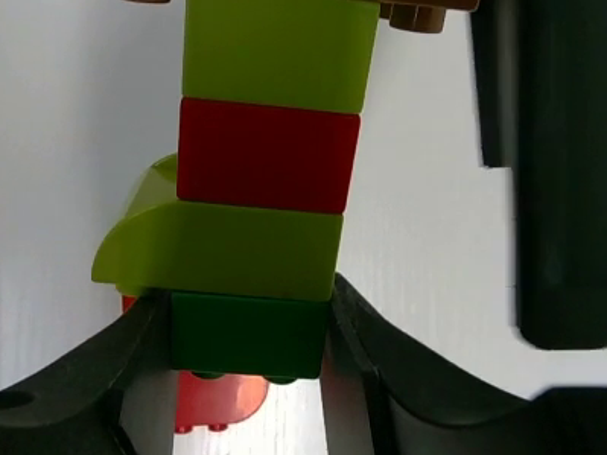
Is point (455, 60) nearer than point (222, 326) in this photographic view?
No

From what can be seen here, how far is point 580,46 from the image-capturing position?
2.57 inches

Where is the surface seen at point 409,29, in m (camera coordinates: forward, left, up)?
(0.103, -0.018, 0.034)

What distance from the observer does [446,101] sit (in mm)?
305

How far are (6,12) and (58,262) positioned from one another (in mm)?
123

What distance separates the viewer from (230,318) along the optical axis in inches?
4.66

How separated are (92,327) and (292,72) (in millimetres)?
226

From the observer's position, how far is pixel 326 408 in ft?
0.423

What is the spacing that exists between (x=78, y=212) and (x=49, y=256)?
0.084ft

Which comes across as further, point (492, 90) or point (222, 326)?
point (492, 90)

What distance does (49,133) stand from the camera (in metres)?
0.278

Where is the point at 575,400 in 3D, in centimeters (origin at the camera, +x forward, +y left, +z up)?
(3.8, -1.7, -1.1)

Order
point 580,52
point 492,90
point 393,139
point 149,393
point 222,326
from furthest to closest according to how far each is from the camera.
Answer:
point 393,139 > point 492,90 > point 222,326 > point 149,393 > point 580,52

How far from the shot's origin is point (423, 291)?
0.309 metres

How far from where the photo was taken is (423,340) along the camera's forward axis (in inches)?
12.25

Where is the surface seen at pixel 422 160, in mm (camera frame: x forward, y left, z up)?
(305, -59, 34)

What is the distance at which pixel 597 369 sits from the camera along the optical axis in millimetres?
325

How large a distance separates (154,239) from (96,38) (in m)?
0.205

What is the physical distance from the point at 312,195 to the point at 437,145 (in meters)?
0.211

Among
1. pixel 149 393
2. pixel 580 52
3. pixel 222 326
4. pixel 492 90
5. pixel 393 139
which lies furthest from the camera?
pixel 393 139

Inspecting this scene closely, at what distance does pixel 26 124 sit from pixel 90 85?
0.036m

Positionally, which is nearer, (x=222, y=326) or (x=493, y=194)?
(x=222, y=326)

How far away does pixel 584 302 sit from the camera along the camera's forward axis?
78 millimetres
